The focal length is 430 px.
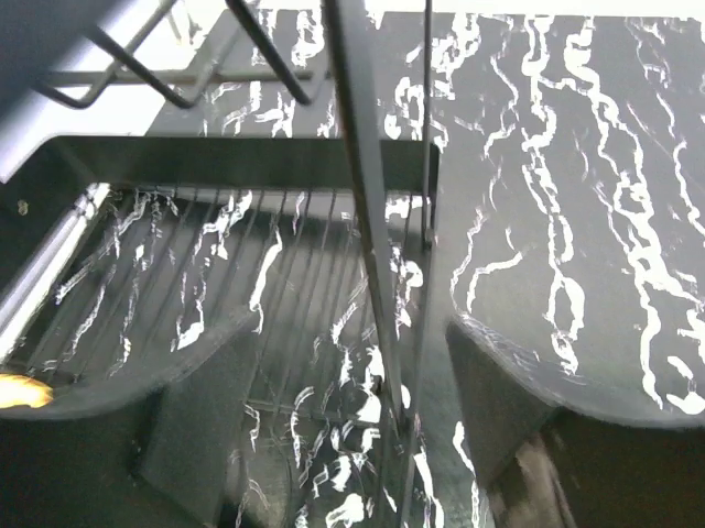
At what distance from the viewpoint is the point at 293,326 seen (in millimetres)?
263

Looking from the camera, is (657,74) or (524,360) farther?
(657,74)

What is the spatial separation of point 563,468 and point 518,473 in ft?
0.066

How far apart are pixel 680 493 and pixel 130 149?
337 mm

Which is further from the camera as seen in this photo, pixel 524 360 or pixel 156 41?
pixel 156 41

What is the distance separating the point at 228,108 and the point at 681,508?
1.329ft

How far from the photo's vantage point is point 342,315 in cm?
26.5

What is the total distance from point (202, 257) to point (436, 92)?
24.6 centimetres

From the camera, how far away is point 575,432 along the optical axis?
0.223 ft

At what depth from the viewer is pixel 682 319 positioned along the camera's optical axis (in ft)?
0.821

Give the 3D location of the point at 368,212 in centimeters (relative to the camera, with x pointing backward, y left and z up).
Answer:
(-7.5, -0.3, 1.0)

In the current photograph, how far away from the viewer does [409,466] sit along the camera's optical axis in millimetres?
217

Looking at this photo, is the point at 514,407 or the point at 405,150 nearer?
the point at 514,407

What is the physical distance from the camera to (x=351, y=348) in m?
0.253

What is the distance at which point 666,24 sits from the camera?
41.4cm

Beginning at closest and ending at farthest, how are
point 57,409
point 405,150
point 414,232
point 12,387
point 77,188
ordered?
point 57,409 < point 12,387 < point 405,150 < point 414,232 < point 77,188

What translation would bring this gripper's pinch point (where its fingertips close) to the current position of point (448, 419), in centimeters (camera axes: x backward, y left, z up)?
(-7.9, -5.2, -6.2)

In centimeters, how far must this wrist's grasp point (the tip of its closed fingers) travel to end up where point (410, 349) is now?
11.1

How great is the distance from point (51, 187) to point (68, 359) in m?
0.129

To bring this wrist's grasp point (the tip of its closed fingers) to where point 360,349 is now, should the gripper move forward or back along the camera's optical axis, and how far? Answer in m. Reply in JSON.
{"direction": "forward", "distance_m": 0.103}

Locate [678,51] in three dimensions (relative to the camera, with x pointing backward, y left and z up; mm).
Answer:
(-390, -297, 199)

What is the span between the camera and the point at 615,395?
0.268 ft

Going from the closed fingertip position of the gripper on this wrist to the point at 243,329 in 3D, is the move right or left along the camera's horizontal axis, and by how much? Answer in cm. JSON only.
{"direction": "left", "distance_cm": 3.3}

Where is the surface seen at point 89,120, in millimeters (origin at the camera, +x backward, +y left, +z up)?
(-356, 221, 124)

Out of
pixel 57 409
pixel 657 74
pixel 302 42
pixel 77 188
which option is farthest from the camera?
pixel 302 42

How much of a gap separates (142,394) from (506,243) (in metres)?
0.257

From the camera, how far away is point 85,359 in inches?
10.23
